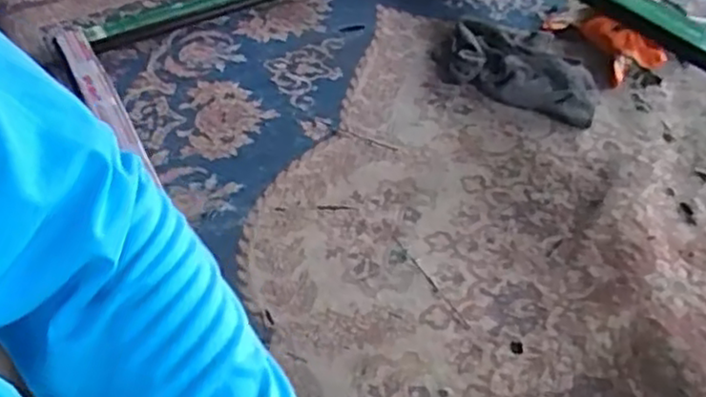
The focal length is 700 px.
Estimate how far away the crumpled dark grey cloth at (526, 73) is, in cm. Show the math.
Edge pixels: (439, 44), (598, 96)
Real span ≈ 21.3 cm
Span in the image = √((598 - 439)² + (96 - 44)²) = 167 px
Depth = focal length × real span / span in the image = 700 × 21.3 / 167 = 89.3 cm
